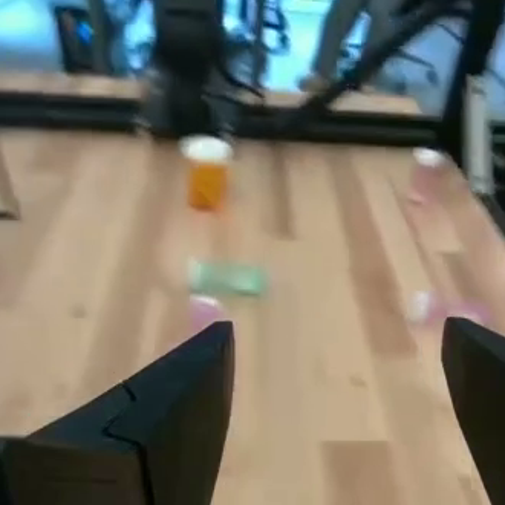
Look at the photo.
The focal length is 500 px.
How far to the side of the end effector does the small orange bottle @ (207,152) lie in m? Left by 0.10 metres.
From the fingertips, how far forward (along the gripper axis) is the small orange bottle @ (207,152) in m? Approximately 0.42 metres.
